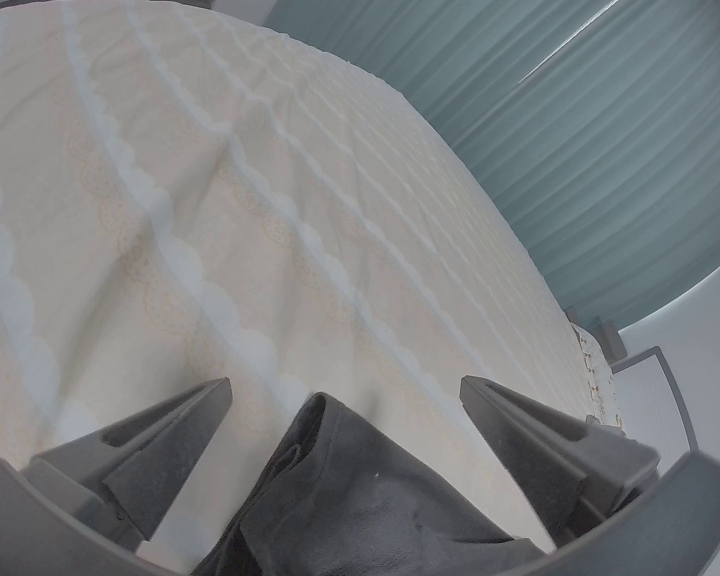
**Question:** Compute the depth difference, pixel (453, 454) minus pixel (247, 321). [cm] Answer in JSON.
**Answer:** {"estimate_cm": 5.4}

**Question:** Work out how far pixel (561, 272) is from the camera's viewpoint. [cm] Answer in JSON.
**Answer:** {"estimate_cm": 130.8}

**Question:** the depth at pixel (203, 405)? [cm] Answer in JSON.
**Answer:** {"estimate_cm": 7.3}

